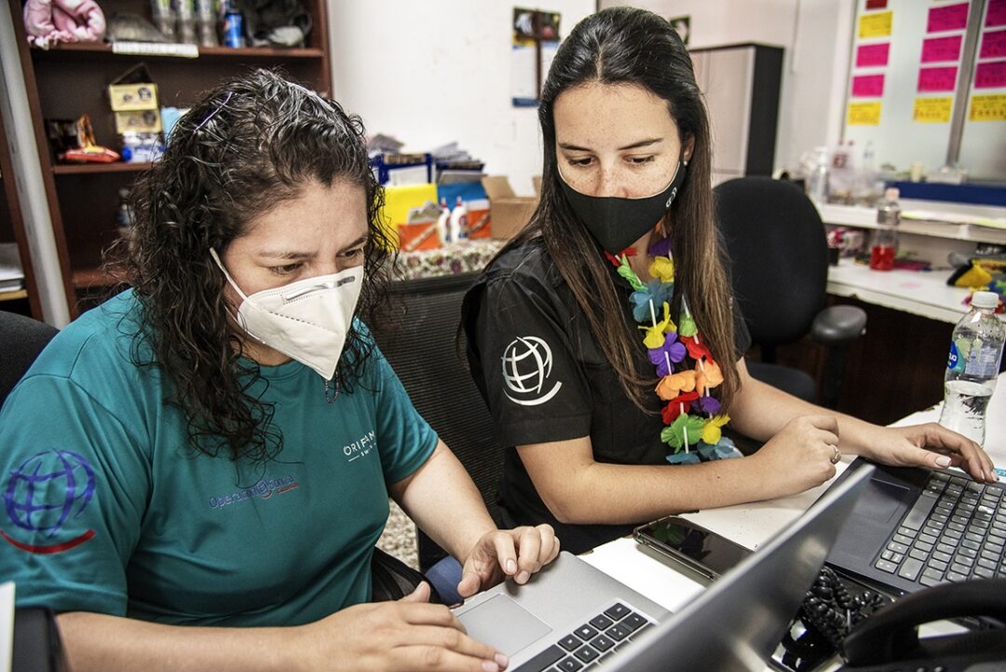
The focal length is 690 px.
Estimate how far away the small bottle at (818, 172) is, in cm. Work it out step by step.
Edges: (819, 146), (815, 205)
Physical size ≈ 26.6 cm
Size in pixels = sqrt((819 - 815)^2 + (205 - 146)^2) = 59 px
Distance = focal length * physical size / size in pixels = 690 * 26.6 / 59 = 311.1 cm
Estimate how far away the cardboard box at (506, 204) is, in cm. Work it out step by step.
Edges: (504, 175), (504, 241)
Physical size ≈ 27.7 cm
Size in pixels = 241 - 175 = 66 px
Distance = focal length * physical size / size in pixels = 690 * 27.7 / 66 = 289.6 cm
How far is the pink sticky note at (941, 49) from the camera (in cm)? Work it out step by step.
Edges: (921, 51), (961, 48)
Physical size ≈ 15.9 cm
Size in pixels = sqrt((961 - 921)^2 + (51 - 48)^2) = 40 px
Distance = focal length * physical size / size in pixels = 690 * 15.9 / 40 = 274.3 cm
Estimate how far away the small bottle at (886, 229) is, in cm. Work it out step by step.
Edges: (893, 187), (880, 271)
Physical size ≈ 34.0 cm
Size in pixels = sqrt((893 - 880)^2 + (271 - 187)^2) = 85 px
Distance = focal length * physical size / size in pixels = 690 * 34.0 / 85 = 276.0 cm
